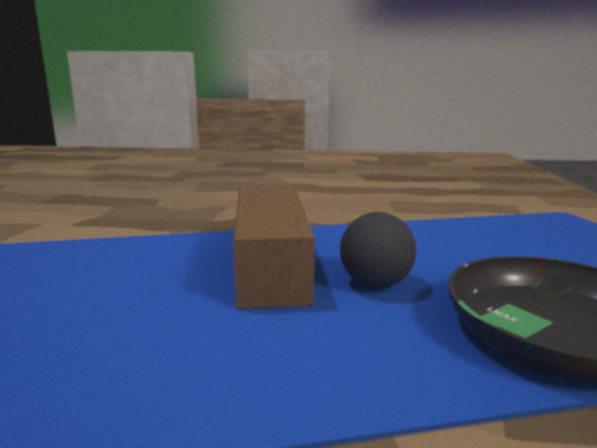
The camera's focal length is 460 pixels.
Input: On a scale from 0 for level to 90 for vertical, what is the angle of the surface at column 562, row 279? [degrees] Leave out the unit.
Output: 54
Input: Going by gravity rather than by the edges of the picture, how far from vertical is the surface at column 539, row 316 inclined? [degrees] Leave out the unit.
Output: 90
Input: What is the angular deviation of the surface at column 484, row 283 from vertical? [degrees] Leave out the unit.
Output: 42
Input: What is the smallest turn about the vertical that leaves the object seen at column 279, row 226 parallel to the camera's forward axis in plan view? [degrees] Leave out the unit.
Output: 5
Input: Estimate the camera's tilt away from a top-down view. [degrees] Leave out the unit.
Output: 72
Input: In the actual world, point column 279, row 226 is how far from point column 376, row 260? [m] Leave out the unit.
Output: 0.05
